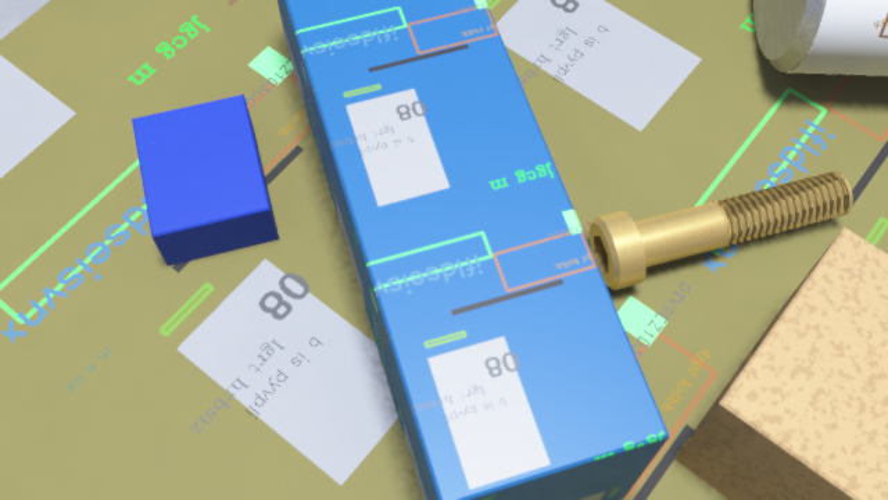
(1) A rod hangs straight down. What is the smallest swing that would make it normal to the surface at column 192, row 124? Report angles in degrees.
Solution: 0
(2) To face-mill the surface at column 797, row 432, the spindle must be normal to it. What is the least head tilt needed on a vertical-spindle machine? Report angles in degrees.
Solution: 0
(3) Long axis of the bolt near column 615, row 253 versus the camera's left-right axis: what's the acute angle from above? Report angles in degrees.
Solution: 16
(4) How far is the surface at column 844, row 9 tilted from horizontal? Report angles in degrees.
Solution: 62
